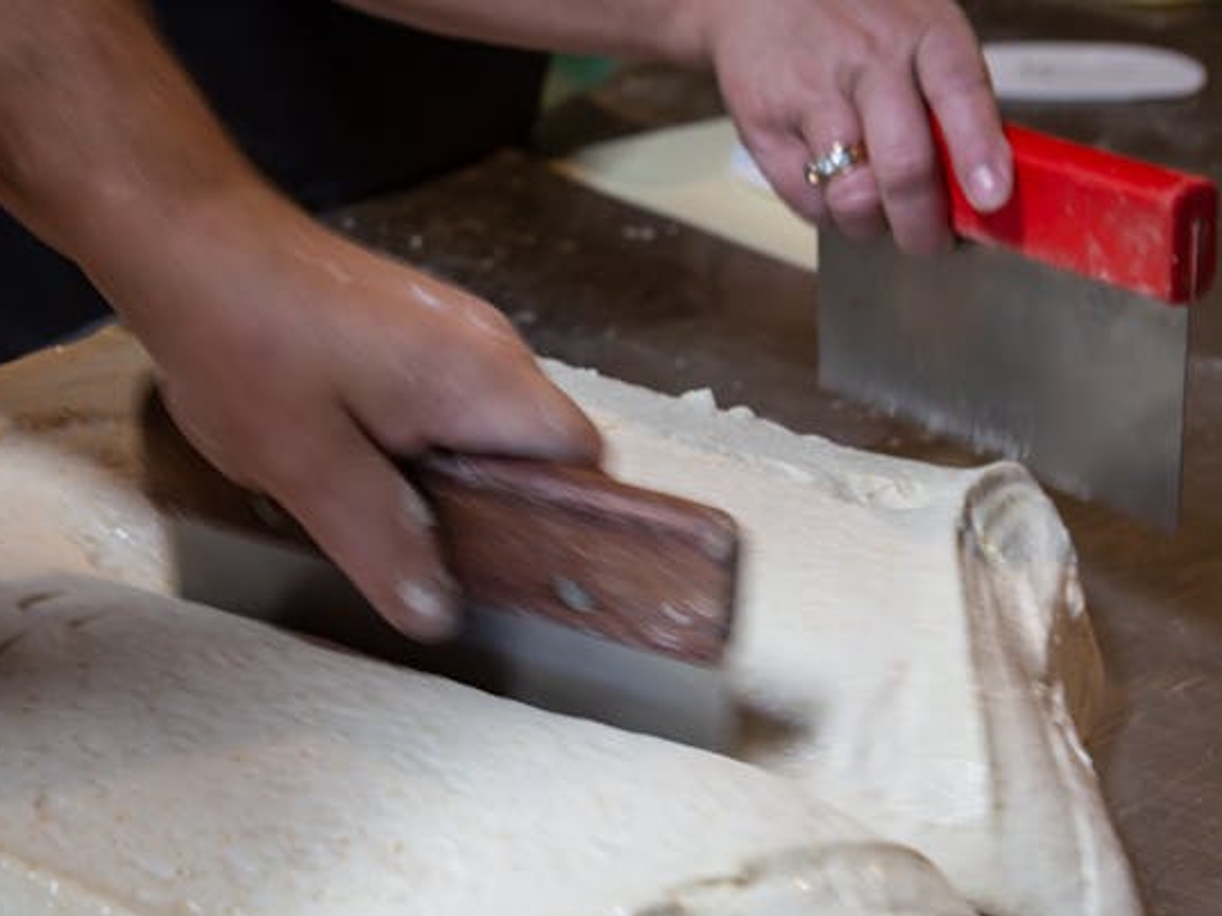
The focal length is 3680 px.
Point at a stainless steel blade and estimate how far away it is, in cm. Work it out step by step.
Position in the image: (463, 658)
Opposite edges: (173, 554), (731, 722)
Apparent size = sqrt((731 - 173)**2 + (722 - 554)**2) = 583 px
Real size ~ 15.7 cm
Depth = focal length * real size / apparent size = 3680 * 15.7 / 583 = 99.1 cm
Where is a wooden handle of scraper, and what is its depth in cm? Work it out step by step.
Position in the image: (520, 538)
Opposite edges: (143, 456), (733, 583)
Apparent size = sqrt((733 - 143)**2 + (583 - 456)**2) = 604 px
Real size ~ 15.3 cm
Depth = focal length * real size / apparent size = 3680 * 15.3 / 604 = 93.2 cm
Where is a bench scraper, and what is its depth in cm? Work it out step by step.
Position in the image: (520, 579)
Opposite edges: (153, 497), (728, 633)
Apparent size = sqrt((728 - 153)**2 + (633 - 497)**2) = 591 px
Real size ~ 15.4 cm
Depth = focal length * real size / apparent size = 3680 * 15.4 / 591 = 95.9 cm
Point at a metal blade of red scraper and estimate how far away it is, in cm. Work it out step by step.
Position in the image: (1037, 323)
Opposite edges: (819, 332), (1186, 314)
Apparent size = sqrt((1186 - 819)**2 + (332 - 314)**2) = 367 px
Real size ~ 11.3 cm
Depth = focal length * real size / apparent size = 3680 * 11.3 / 367 = 113.3 cm
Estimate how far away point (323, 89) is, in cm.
143.9
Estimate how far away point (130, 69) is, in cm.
91.4
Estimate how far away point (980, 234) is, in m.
1.127
